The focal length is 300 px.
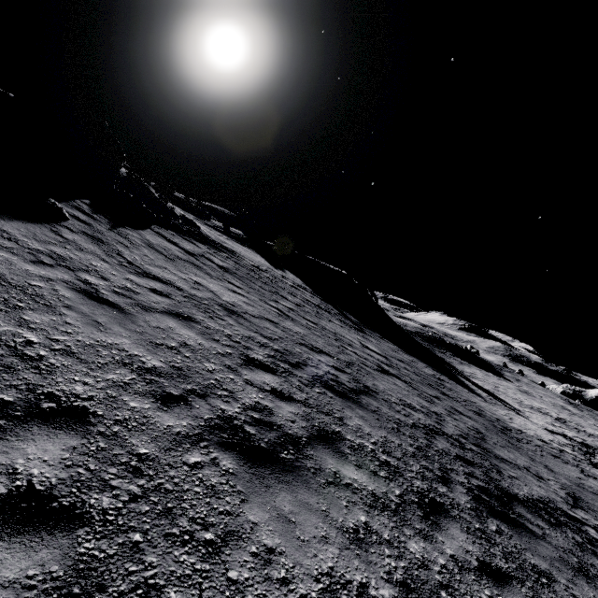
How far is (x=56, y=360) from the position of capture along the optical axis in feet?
12.3

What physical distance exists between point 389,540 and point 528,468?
34.3ft

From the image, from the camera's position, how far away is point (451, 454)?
26.4 feet

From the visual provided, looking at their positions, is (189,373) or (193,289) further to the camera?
(193,289)

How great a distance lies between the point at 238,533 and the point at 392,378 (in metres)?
10.8

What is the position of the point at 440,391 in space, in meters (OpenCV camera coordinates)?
(7.49, 4.92, 15.83)

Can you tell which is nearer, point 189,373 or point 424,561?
point 424,561

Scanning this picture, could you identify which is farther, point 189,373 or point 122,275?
point 122,275

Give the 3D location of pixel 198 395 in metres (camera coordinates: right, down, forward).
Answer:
(-1.54, 1.48, 4.59)

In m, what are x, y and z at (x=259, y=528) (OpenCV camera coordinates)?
(-0.41, 2.37, 3.09)

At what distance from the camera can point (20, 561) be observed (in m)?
1.97

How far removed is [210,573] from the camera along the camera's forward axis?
2.48 metres

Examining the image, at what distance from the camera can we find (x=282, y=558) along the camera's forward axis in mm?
2926

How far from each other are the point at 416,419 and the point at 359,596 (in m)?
7.00

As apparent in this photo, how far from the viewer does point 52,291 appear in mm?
5102

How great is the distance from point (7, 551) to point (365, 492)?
13.5 feet

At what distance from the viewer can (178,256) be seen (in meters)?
12.0

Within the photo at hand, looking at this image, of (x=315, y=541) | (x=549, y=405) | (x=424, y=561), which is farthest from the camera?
(x=549, y=405)

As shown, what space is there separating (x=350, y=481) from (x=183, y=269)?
8933 millimetres

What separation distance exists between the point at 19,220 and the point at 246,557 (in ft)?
27.8

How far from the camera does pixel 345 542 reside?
3500 mm

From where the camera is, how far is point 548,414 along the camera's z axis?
31828mm

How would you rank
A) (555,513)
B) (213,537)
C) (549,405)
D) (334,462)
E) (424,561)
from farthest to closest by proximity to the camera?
(549,405) > (555,513) > (334,462) > (424,561) > (213,537)
